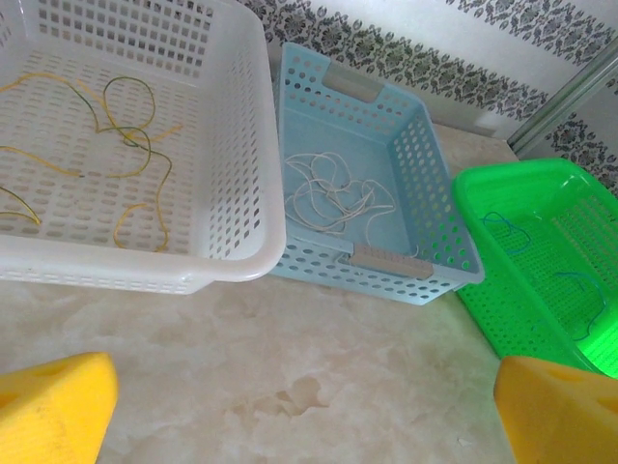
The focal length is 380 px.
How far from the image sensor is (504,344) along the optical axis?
0.40 m

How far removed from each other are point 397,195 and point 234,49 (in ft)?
0.88

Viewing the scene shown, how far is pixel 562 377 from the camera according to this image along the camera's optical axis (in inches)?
3.10

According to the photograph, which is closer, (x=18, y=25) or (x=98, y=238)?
(x=98, y=238)

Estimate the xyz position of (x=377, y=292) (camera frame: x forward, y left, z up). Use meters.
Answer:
(0.384, -0.075, -0.058)

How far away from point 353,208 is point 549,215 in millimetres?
390

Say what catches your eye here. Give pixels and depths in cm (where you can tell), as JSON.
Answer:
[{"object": "light-blue basket", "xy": [439, 193], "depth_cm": 43.5}, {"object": "white perforated plastic basket", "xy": [232, 174], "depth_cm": 32.8}, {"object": "thin yellow cords", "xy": [126, 135]}, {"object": "blue-green cords", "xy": [497, 220]}, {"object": "marbled table", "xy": [290, 367], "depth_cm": 31.3}, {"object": "white cords", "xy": [328, 193]}]

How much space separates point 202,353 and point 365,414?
14.5 cm

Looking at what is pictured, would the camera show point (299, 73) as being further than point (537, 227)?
No

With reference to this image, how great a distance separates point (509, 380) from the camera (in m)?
0.09

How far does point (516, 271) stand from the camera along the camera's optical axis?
0.35m

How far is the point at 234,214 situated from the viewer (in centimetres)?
30.1

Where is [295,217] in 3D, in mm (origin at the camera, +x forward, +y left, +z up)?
(408, 7, 18)

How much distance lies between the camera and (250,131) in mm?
323

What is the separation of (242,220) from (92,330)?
13.2 cm

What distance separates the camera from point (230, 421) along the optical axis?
271 millimetres

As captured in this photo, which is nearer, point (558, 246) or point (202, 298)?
point (202, 298)

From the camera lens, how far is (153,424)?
250 mm
